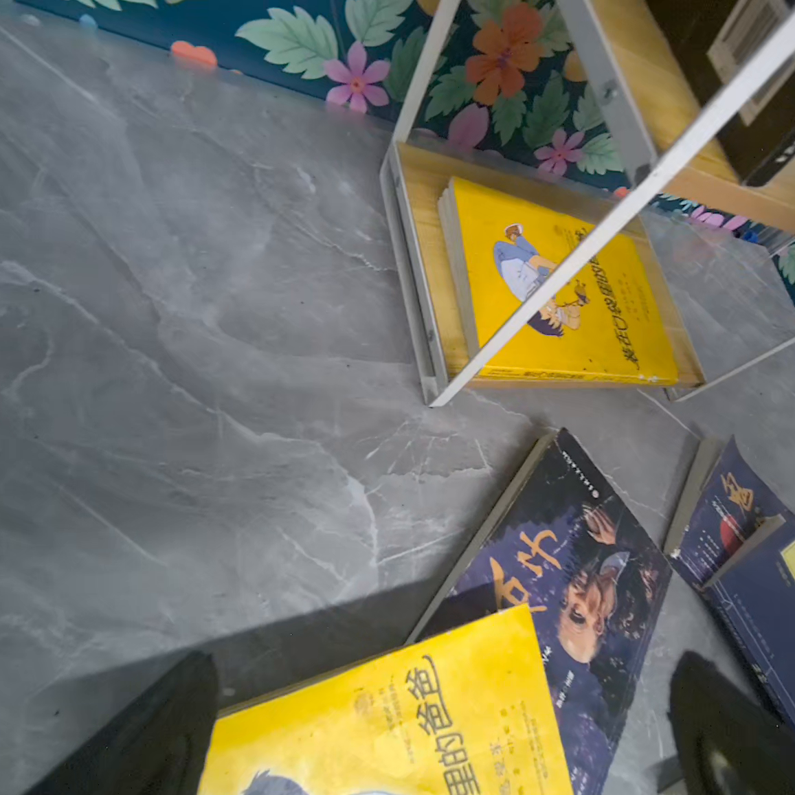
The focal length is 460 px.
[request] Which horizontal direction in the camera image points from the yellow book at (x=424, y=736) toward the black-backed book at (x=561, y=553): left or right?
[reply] right
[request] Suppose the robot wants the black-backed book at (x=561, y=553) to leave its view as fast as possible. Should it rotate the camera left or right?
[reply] left
